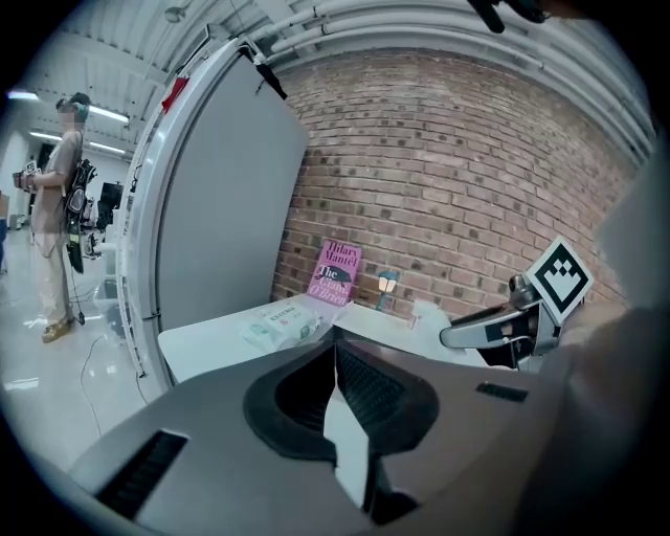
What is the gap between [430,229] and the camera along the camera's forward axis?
551mm

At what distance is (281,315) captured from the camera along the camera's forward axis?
0.33 m

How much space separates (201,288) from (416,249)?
757 mm

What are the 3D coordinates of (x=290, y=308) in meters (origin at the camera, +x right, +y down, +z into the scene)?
(-0.104, 0.105, 0.373)

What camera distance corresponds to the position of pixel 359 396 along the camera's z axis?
0.233ft

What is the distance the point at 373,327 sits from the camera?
312 mm

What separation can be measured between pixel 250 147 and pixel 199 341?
562 millimetres

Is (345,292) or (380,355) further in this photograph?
(345,292)

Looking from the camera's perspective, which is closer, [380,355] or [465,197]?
[380,355]

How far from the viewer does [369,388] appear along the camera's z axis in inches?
2.56

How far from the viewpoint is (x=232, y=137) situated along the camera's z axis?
0.34 m

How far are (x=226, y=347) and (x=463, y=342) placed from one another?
0.36 meters

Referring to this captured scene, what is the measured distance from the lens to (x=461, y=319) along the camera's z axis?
7.56 inches

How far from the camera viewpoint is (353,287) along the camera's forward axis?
26.12 inches

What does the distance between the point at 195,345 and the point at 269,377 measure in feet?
0.91

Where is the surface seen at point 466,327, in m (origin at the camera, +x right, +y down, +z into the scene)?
(0.152, 0.071, 0.143)

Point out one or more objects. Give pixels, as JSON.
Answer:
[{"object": "person", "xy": [58, 209]}]

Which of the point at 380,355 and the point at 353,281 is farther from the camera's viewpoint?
the point at 353,281
